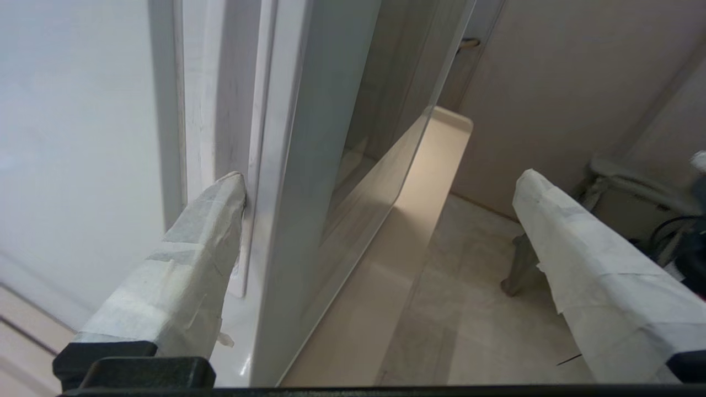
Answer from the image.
Q1. camera to the point at (354, 371) distance pls
Report lengths in m. Return JSON.
A1. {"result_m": 0.33}

Q2. How far does the point at (451, 341) lie from the point of view of this shot, in m? Return JSON.
A2. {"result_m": 1.49}

Q3. How far is it from the point at (354, 371) over to the point at (522, 87), in m? Return JSON.
A3. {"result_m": 1.90}

Q4. what is distance of the point at (461, 205) to the camera
Report lengths in m. Return JSON.
A4. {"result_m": 2.31}

Q5. what is distance of the point at (522, 87) to the camera
Report lengths in m. Return JSON.
A5. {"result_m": 1.85}

Q6. Estimate the distance from the camera to the point at (516, 340). Report lengths in m. Return JSON.
A6. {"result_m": 1.59}

Q7. Which sits in front relative to the camera, the point at (592, 121) or the point at (454, 366)? Return JSON.
A7. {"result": "point at (454, 366)"}

